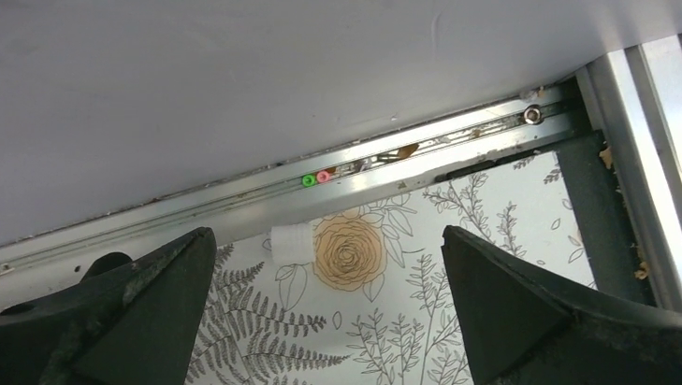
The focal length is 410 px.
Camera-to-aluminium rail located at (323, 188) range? Approximately 26.8 centimeters
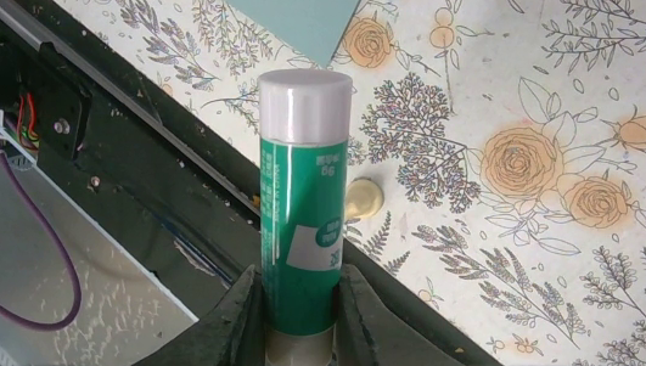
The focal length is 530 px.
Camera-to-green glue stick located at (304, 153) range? Approximately 10.8 centimeters
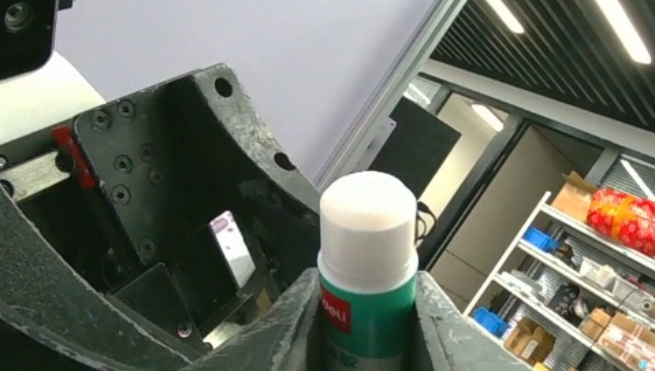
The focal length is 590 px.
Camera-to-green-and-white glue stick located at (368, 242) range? Approximately 10.4 centimeters
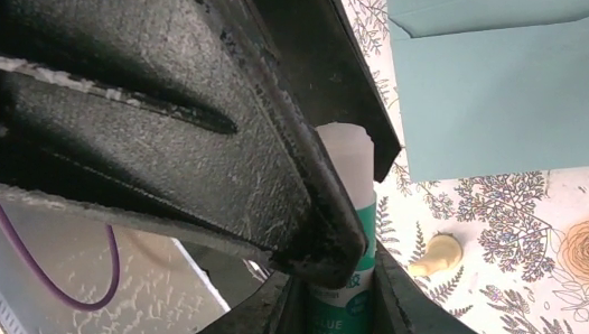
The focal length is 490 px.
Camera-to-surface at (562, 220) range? Approximately 27.8 centimeters
